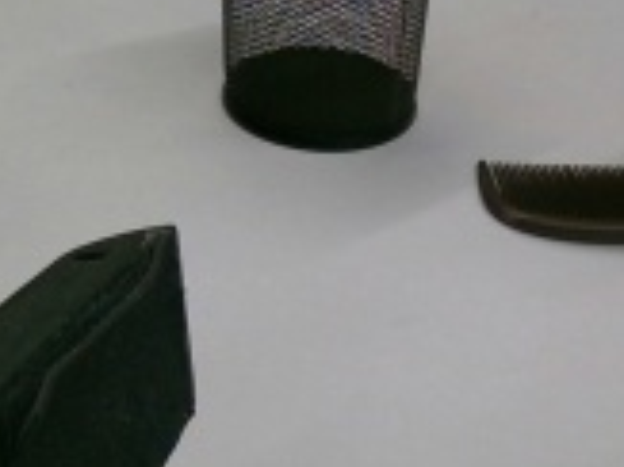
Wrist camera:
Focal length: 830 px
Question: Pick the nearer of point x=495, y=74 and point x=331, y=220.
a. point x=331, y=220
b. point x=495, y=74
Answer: a.

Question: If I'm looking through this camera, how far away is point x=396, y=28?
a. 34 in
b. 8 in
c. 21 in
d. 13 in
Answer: d.

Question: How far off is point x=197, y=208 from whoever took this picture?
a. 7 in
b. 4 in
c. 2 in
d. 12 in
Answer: d.

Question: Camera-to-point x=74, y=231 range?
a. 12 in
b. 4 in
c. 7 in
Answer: a.

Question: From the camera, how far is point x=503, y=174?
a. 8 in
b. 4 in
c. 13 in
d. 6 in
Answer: c.

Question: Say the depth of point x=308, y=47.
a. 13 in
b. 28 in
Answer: a.

